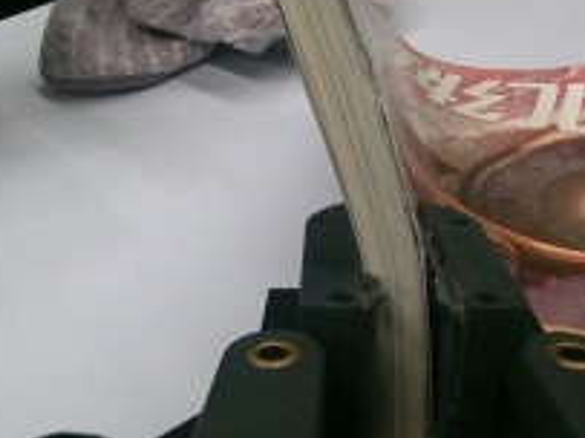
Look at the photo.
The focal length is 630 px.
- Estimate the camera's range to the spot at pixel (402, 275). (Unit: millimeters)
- Roughly 83 mm.
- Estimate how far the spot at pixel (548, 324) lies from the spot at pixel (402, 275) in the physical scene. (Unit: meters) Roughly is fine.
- 0.10 m or so.
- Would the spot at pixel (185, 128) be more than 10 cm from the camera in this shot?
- Yes
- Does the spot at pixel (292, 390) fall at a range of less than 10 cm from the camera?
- Yes
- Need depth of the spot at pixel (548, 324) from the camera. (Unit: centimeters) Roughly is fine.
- About 17 cm from the camera.
